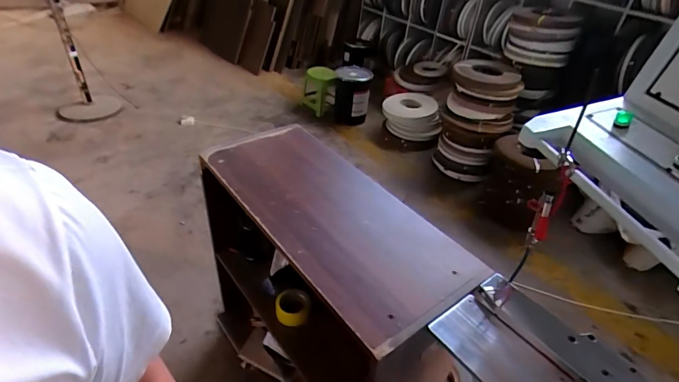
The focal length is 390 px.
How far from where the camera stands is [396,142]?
9.231 feet

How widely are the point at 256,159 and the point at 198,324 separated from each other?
0.899m

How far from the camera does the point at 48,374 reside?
0.220 m

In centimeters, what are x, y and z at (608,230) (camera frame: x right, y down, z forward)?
(150.4, 22.2, 218.5)

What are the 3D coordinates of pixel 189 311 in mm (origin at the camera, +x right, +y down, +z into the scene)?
(-638, 514, 1659)

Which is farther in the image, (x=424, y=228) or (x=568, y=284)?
(x=568, y=284)

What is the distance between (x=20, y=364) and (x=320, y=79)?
9.052ft

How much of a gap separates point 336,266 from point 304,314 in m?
0.366

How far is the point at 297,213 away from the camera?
95.2cm

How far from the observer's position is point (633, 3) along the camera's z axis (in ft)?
6.690

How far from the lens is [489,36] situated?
2.520m

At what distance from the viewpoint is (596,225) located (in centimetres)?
222.2

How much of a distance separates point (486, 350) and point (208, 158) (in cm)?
84.0

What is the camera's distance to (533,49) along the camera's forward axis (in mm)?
2189

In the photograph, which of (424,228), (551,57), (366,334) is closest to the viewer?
(366,334)

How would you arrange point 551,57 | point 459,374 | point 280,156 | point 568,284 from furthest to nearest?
point 551,57, point 568,284, point 459,374, point 280,156

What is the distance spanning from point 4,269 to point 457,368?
1607 millimetres

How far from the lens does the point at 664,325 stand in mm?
1854

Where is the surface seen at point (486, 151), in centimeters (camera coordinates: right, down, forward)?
(88.9, -23.7, 236.4)

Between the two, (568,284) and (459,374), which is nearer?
(459,374)

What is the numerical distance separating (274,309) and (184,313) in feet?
2.200

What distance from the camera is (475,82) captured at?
7.169 ft

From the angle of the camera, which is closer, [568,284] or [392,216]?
[392,216]
